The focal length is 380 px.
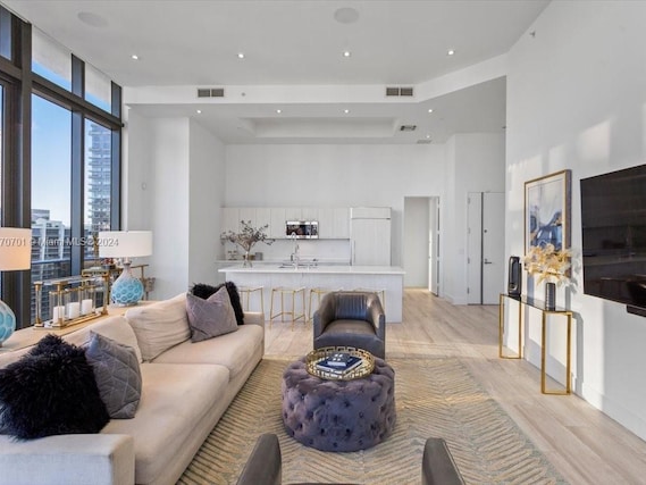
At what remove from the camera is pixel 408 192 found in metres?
9.32

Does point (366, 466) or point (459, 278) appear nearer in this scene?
point (366, 466)

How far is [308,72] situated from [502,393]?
5146mm

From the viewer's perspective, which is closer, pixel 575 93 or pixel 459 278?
pixel 575 93

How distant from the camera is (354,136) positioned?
863 cm

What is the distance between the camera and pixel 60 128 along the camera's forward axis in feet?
18.5

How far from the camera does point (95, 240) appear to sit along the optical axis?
246 inches

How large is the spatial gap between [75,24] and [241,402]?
4966mm

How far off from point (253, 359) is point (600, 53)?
4.36 meters

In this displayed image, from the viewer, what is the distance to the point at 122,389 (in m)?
2.17

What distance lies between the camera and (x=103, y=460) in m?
1.62

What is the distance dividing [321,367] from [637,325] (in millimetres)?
2418

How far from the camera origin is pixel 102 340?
89.2 inches

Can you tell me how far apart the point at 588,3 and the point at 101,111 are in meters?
6.71

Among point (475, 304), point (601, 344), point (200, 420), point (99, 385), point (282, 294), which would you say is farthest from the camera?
point (475, 304)

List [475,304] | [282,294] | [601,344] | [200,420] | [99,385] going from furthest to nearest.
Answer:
[475,304] > [282,294] > [601,344] > [200,420] > [99,385]

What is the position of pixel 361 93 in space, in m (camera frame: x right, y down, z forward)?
(0.67, -2.54, 6.42)

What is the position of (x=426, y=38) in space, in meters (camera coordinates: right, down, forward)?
(1.34, -2.64, 4.84)

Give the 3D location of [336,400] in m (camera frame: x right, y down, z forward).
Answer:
(0.10, 1.08, 2.58)

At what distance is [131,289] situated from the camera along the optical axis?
4.08m

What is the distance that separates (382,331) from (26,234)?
3114 millimetres

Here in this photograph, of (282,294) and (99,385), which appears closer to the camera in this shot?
(99,385)

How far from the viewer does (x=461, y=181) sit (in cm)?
835
